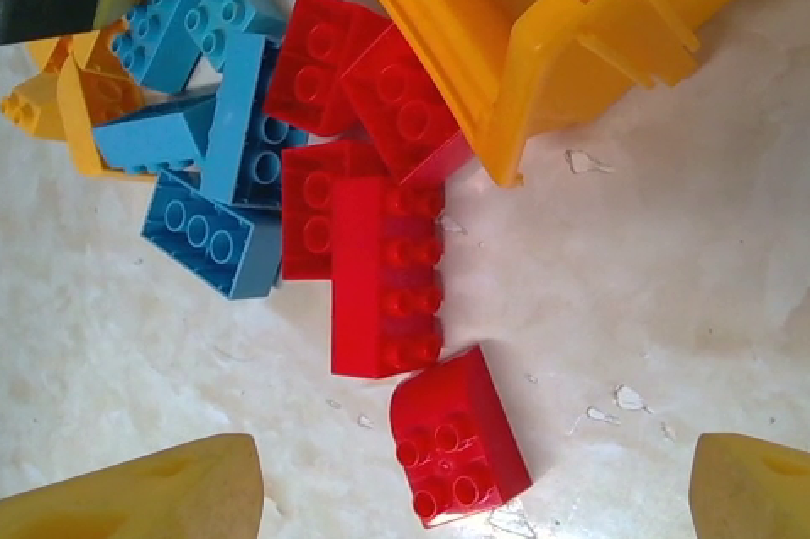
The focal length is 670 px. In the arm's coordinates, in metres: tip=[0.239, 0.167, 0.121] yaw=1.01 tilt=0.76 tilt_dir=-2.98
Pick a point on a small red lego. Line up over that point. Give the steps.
Small red lego: at (388, 240)
Where the gripper would land: (683, 368)
Offset right in the image ~ -0.084 m
Offset up in the image ~ 0.038 m
Image right, in the arm's axes = (cos(yaw), sin(yaw)) = (cos(1.01), sin(1.01)) = (0.532, 0.847)
Image up, in the arm's axes = (-sin(yaw), cos(yaw)) = (-0.847, 0.532)
Move = offset right * image right + offset up * image up = -0.084 * (0.532, 0.847) + 0.038 * (-0.847, 0.532) = (-0.077, -0.051) m
Goal = tip + move = (0.239, 0.167) + (-0.077, -0.051) = (0.162, 0.116) m
Distance to move = sqrt((-0.077)**2 + (-0.051)**2) = 0.092 m
Already lined up (within 0.02 m)? 0.092 >= 0.02, so no
